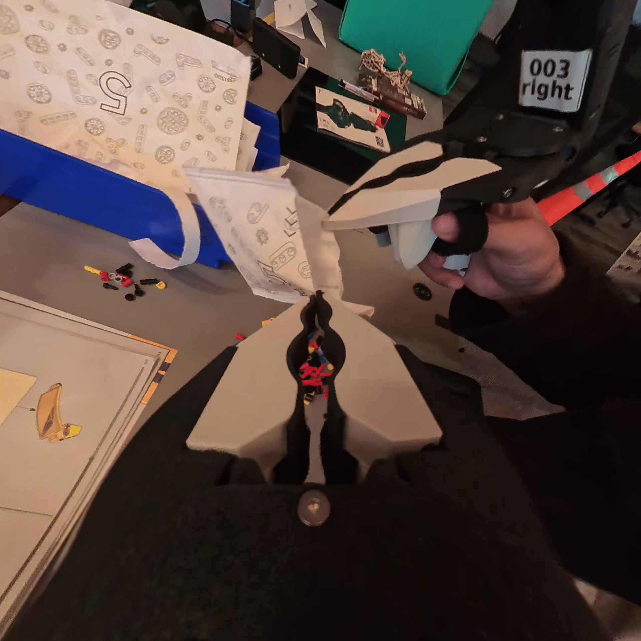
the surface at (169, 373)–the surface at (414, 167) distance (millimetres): 276
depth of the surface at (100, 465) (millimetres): 219
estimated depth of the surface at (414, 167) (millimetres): 172
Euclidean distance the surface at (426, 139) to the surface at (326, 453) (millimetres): 286
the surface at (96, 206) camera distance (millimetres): 280
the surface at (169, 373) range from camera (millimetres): 267
